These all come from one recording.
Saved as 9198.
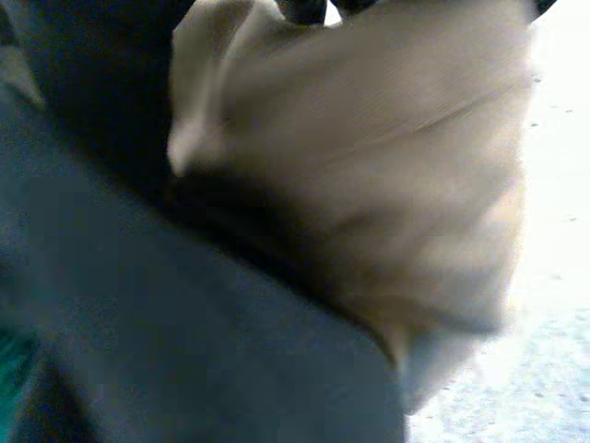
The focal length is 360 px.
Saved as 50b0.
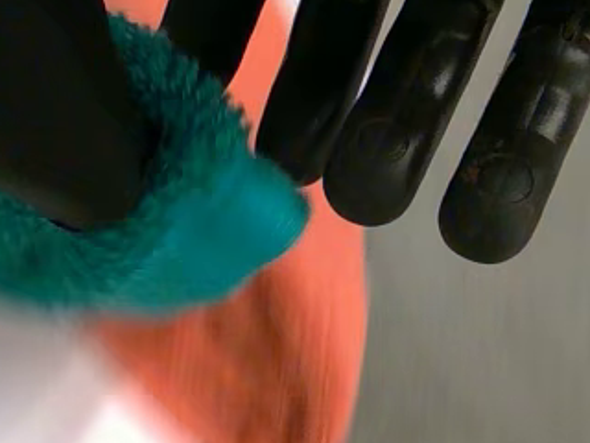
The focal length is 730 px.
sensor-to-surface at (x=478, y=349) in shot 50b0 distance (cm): 79.3
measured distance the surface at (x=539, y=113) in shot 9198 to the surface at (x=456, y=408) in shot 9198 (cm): 43.7
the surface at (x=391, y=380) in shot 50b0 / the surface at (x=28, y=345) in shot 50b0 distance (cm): 66.5
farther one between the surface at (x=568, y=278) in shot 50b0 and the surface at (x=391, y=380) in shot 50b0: surface at (x=391, y=380) in shot 50b0
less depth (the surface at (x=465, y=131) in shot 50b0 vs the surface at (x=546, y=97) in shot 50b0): surface at (x=546, y=97) in shot 50b0
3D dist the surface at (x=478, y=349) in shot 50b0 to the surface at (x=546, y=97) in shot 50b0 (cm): 71.6
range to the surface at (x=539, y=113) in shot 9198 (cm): 53.6
